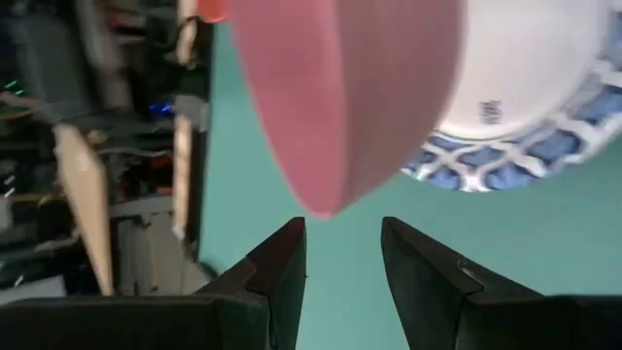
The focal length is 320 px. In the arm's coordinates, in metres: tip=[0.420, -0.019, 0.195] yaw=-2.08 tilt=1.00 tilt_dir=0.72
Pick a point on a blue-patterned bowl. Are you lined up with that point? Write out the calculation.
Blue-patterned bowl: pixel (467, 165)
Where the gripper would land if it went straight down: (553, 194)
Gap right in the picture ≈ -0.032 m
Gap up in the picture ≈ 0.021 m
Picture right, in the arm's axes = (cos(yaw), sin(yaw)) = (cos(-2.08), sin(-2.08)) = (-0.487, -0.873)
Picture up, in the arm's axes = (-sin(yaw), cos(yaw)) = (0.873, -0.487)
Move = gap right × picture right + gap up × picture up = -0.032 × (-0.487, -0.873) + 0.021 × (0.873, -0.487) = (0.034, 0.018) m
Target = tip + move = (0.420, -0.019) + (0.034, 0.018) = (0.454, -0.001) m
Length of the move = √(0.034² + 0.018²) = 0.038 m
Lined up (within 0.02 m)? 0.038 ≥ 0.02, so no
